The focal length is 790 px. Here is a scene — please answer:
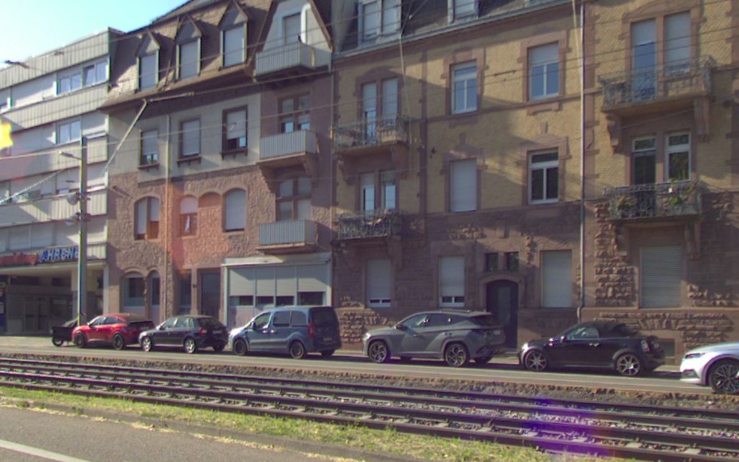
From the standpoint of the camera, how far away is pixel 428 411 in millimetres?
11517

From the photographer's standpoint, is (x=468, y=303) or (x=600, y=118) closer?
(x=600, y=118)

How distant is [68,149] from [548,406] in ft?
117

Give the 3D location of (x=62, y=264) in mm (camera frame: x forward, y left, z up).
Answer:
(42193, 16903, -1753)

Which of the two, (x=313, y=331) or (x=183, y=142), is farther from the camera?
(x=183, y=142)

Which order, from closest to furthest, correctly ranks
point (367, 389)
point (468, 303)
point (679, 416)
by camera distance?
point (679, 416) < point (367, 389) < point (468, 303)

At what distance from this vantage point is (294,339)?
1050 inches

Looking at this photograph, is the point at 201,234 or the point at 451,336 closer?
the point at 451,336

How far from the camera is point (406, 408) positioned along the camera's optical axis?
1181 centimetres

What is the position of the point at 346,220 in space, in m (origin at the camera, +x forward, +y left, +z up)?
(30.83, 0.97, 0.38)

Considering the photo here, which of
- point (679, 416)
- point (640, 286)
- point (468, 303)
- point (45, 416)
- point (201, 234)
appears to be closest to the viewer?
point (45, 416)

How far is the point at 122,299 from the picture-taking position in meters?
39.6

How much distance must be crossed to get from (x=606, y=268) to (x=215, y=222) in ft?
57.7

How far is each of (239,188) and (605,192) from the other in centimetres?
1601

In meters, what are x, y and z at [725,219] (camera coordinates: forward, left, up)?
(24.30, -10.11, 0.25)

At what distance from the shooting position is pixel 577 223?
88.0ft

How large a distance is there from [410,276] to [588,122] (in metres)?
8.08

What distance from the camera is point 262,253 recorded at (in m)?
33.2

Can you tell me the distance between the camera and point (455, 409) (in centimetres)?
1258

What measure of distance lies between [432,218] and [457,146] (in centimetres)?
261

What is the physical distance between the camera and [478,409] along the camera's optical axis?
12.9 m

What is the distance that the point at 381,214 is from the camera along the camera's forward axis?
31.0m

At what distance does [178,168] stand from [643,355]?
2399cm
